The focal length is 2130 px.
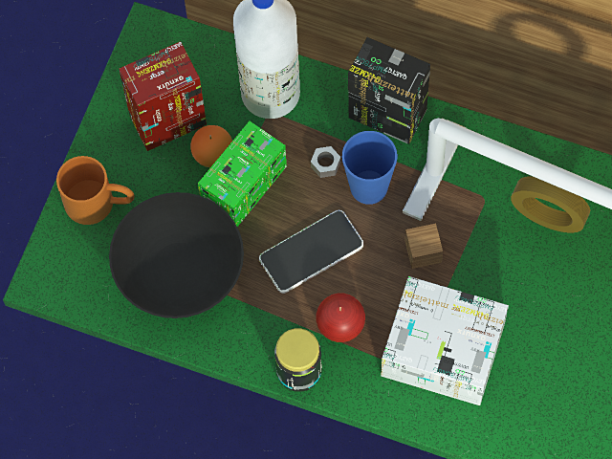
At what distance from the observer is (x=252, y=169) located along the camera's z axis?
10.000 ft

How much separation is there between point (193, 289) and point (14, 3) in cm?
141.3

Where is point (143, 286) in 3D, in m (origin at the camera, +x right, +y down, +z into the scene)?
(-0.232, 0.082, 3.059)

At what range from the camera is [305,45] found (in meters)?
3.585

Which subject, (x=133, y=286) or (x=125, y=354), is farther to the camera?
(x=125, y=354)

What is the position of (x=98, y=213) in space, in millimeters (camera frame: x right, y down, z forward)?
(-299, -23, 3084)

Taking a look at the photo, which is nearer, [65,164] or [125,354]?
[65,164]

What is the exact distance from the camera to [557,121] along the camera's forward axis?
350.8cm

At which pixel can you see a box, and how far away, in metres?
[444, 340], 2.945 metres

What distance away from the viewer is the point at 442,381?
2946mm

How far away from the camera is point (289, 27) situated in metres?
2.947

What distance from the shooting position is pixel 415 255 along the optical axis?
3.033 m

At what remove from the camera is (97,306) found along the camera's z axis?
120.54 inches

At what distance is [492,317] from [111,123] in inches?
25.58

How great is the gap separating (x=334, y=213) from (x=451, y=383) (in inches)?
12.74

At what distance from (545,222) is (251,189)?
1.387 ft

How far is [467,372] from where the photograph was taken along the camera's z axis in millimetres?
2928
